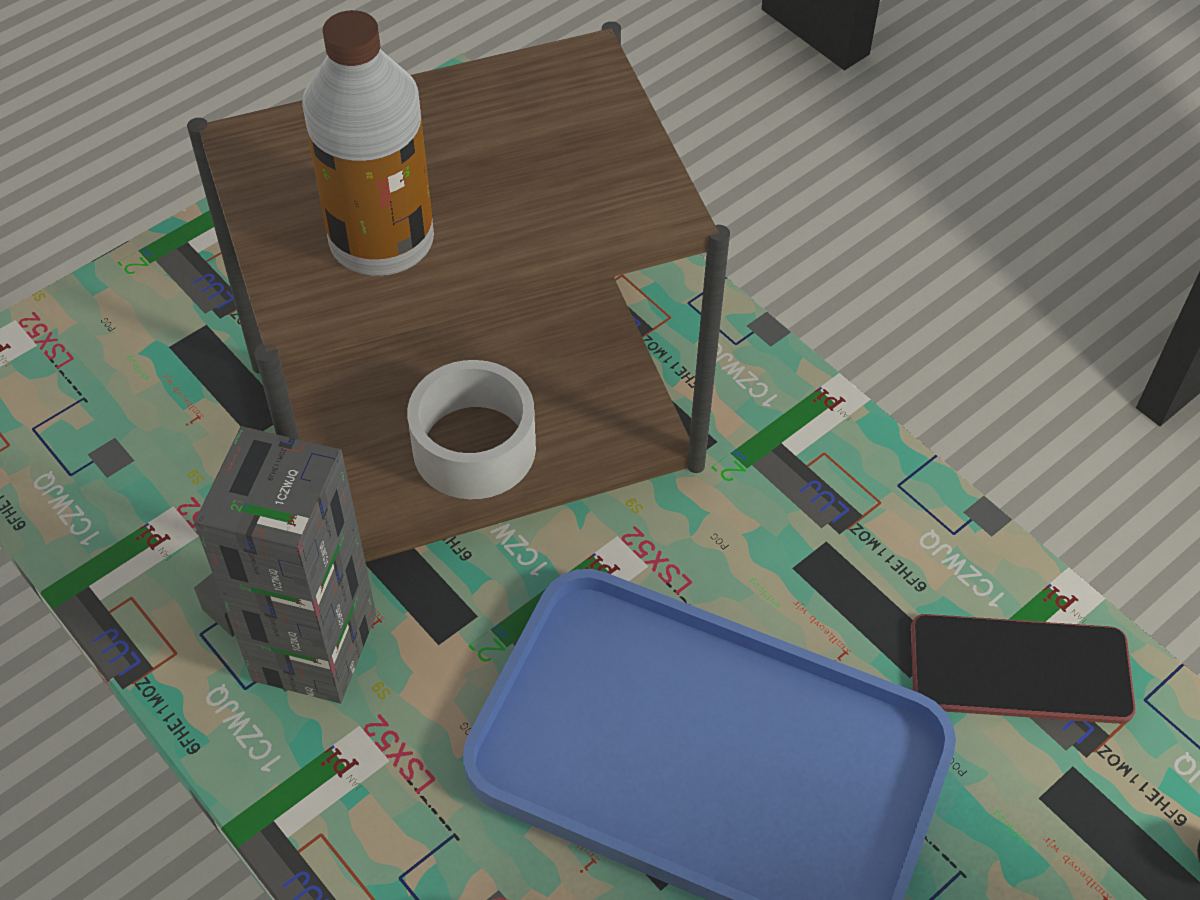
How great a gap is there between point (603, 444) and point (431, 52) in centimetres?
148.7

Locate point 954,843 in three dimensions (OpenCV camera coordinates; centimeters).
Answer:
(23.2, 25.8, 108.2)

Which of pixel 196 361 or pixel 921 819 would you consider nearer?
pixel 921 819

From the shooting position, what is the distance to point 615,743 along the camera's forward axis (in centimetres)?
111.7

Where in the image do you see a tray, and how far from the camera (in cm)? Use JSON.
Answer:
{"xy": [707, 749], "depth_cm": 111.5}

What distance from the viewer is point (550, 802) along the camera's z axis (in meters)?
1.092

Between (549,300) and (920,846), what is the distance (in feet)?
1.702

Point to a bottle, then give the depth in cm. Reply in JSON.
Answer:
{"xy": [368, 151], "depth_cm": 92.6}

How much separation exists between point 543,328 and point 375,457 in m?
0.175

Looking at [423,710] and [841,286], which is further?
[841,286]

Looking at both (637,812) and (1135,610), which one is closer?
(637,812)

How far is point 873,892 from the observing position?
1059mm

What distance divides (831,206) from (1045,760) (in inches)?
54.91

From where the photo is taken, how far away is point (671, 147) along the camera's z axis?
1.077 metres

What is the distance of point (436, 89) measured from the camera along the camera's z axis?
3.629 feet

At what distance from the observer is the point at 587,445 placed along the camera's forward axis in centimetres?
124.1

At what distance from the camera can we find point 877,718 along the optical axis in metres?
1.129

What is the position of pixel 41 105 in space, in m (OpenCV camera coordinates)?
(-0.845, -0.521, 2.495)

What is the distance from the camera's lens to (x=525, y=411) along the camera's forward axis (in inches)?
47.20
